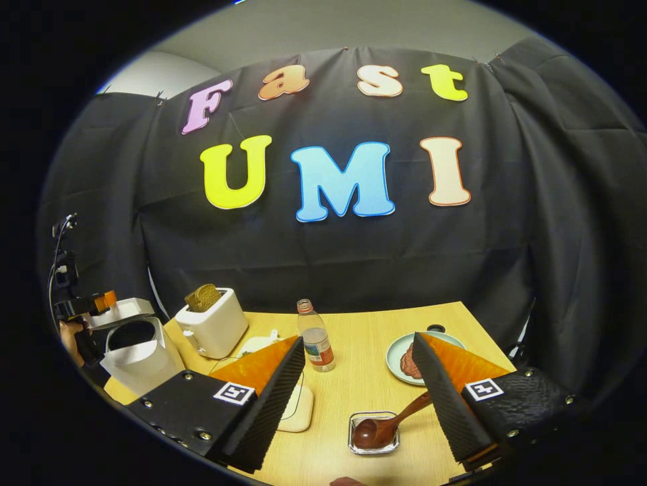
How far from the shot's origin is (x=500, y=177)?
1.941ft

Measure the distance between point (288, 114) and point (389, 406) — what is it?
104.6cm

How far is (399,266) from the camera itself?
0.732 m

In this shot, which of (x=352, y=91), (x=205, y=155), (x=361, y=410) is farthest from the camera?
(x=205, y=155)

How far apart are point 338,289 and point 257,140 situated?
72.0 centimetres

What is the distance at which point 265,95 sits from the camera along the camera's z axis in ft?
2.270

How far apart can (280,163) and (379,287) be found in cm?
63.5

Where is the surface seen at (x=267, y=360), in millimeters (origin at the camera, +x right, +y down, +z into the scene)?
(-36, 77, 108)

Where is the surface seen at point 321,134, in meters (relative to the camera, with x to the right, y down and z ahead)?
(-0.021, -0.446, 0.700)

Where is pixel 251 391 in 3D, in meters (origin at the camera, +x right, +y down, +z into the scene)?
(-0.034, 0.071, 0.067)

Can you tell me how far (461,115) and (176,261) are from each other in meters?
1.447

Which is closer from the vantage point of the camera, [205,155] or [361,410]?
[361,410]

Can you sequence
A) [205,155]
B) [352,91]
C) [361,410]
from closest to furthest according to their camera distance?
[361,410], [352,91], [205,155]

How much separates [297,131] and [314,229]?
42.7 centimetres

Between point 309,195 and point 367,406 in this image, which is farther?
point 309,195

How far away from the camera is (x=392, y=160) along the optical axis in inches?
26.80

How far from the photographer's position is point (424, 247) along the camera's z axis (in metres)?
0.703

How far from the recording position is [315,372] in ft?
1.421

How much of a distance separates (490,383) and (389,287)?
2.389 ft

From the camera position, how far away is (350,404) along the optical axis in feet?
1.033

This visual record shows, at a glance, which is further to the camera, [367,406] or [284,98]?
[284,98]

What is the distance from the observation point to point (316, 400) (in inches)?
13.32

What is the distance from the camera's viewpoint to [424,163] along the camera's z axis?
66.0cm
